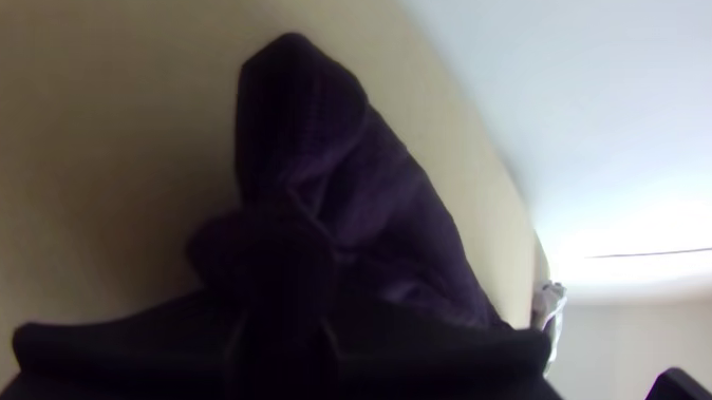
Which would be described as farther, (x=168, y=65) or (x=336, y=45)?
(x=336, y=45)

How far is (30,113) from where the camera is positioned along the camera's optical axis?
0.085 m

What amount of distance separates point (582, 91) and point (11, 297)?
639 mm

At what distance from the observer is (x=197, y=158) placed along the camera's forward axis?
14.0 centimetres

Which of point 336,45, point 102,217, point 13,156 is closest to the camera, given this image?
point 13,156

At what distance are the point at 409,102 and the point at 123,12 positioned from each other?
0.218m

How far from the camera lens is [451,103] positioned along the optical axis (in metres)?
0.354

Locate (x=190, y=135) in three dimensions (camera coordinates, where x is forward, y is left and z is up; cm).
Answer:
(13.8, 6.8, 2.7)

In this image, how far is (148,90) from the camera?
123 mm

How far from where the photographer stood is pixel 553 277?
4.533 ft

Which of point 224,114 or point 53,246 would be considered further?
point 224,114

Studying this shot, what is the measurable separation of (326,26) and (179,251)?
0.527 ft

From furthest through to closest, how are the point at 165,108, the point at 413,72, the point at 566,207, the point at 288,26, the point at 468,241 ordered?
the point at 566,207 → the point at 468,241 → the point at 413,72 → the point at 288,26 → the point at 165,108

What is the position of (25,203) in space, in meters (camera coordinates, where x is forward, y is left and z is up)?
(0.085, 0.109, -0.003)

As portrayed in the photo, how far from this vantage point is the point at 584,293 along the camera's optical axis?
149.3 cm

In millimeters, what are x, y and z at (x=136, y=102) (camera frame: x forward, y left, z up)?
(119, 83, 38)

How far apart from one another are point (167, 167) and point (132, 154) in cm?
1.6

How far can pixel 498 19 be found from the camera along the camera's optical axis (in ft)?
1.311

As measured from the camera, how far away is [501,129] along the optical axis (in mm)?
612

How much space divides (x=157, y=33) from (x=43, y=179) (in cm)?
7.8

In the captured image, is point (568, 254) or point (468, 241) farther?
point (568, 254)

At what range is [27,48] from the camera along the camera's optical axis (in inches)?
3.22

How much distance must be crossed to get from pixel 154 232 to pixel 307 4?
159mm
